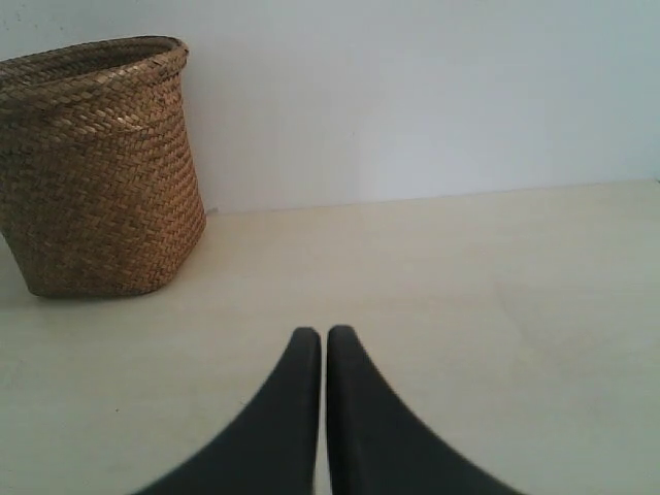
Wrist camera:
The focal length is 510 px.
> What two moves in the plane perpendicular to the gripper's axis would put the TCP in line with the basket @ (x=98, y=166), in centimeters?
left: 19.4 and down: 3.4
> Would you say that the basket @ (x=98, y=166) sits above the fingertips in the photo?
yes
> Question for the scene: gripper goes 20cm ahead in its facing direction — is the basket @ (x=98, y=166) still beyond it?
yes
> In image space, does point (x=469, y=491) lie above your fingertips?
no
